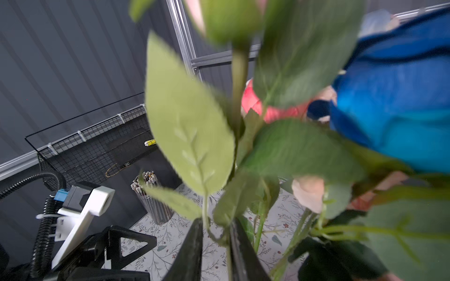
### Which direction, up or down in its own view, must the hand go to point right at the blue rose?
up

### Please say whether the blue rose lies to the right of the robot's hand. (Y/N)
Y

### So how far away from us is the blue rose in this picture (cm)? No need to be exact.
about 5 centimeters

